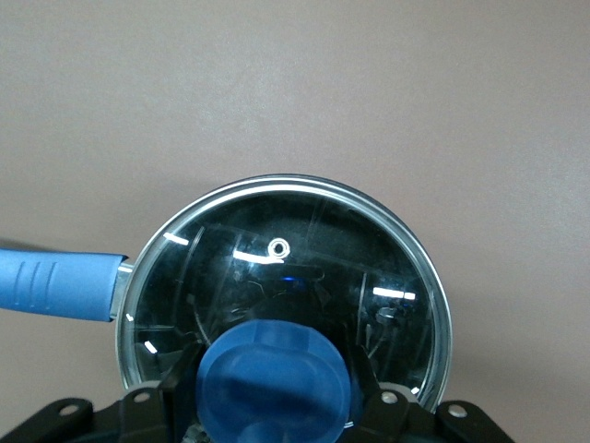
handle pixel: (x=56, y=281)
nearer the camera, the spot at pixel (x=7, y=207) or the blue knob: blue knob
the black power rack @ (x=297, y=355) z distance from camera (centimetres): Can't see any black power rack.
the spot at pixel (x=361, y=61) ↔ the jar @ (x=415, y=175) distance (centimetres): Not in this picture.
